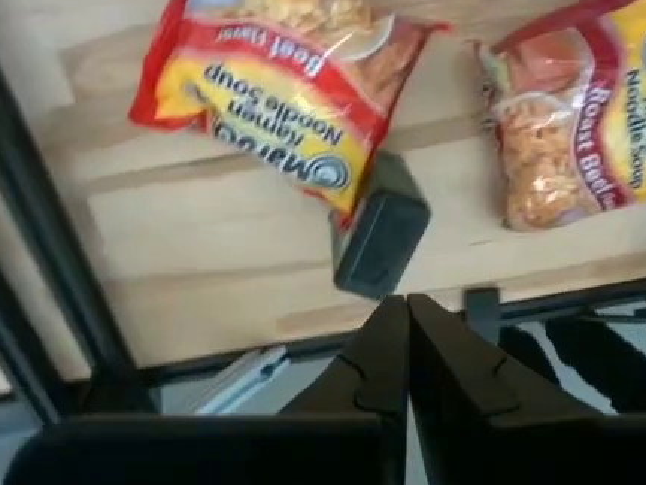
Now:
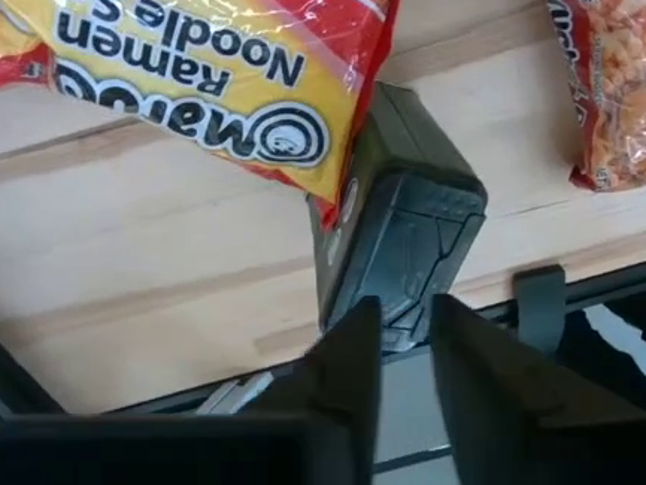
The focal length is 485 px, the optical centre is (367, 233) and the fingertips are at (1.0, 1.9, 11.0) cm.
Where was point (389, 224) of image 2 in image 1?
[374, 227]
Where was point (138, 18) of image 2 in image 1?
[266, 105]
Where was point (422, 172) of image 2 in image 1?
[396, 194]
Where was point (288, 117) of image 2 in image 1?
[330, 161]
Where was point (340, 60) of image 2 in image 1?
[361, 135]
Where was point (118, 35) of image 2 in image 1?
[255, 112]
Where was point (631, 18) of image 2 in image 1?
[522, 129]
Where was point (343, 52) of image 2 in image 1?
[363, 131]
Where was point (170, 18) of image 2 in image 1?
[281, 106]
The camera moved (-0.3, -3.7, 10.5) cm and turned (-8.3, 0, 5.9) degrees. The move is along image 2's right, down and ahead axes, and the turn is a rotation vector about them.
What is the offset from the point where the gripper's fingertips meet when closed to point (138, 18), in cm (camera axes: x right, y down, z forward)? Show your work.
Match in image 1: (266, 105)
Lens distortion: small
Corrected for the turn = (266, 105) rotated by (8.3, 0, -5.9) degrees = (244, 38)
Parallax in x = 244 − 138 = 106 px
Pixels from centre = 244 − 367 = -123 px
Depth = (focal length × move right − pixels from centre × move ahead) / parallax = (485 × (-0.3) − (-123) × 10.5) / 106 = (-145.5 − (-1291.5)) / 106 = 1146 / 106 = 10.8 cm
Right of the camera = (x − centre x) × depth / focal length = (138 − 367) × 10.8 / 485 = -5.1 cm
Down from the camera = (y − centre y) × depth / focal length = (18 − 233) × 10.8 / 485 = -4.8 cm
Offset = (right, down, depth) − fingertips = (-5.1, -4.8, 10.8) − (1.0, 1.9, 11.0) = (-6.1, -6.7, -0.2) cm
If I closed now, would that point be between the fingertips? no
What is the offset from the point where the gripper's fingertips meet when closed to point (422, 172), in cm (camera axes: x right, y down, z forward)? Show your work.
Match in image 1: (396, 194)
Lens distortion: small
Corrected for the turn = (396, 194) rotated by (8.3, 0, -5.9) degrees = (389, 119)
Parallax in y = 119 − 172 = -53 px
Pixels from centre = 119 − 233 = -114 px
Depth = (focal length × move down − pixels from centre × move ahead) / parallax = (485 × (-3.7) − (-114) × 10.5) / (-53) = (-1794.5 − (-1197)) / (-53) = -597.5 / (-53) = 11.3 cm
Right of the camera = (x − centre x) × depth / focal length = (422 − 367) × 11.3 / 485 = 1.3 cm
Down from the camera = (y − centre y) × depth / focal length = (172 − 233) × 11.3 / 485 = -1.4 cm
Offset = (right, down, depth) − fingertips = (1.3, -1.4, 11.3) − (1.0, 1.9, 11.0) = (0.3, -3.3, 0.3) cm
If I closed now, would that point be between the fingertips? no
